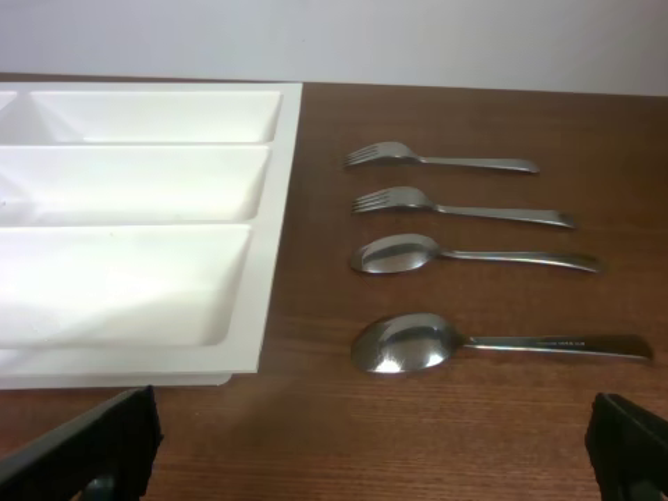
(1) By how much should the gripper move forward to bring its tips level with the metal utensil at (x=405, y=343)?
Solution: 155 mm
(2) You're trying to reach the metal utensil at (x=405, y=343). Move left or right?
Solution: Right
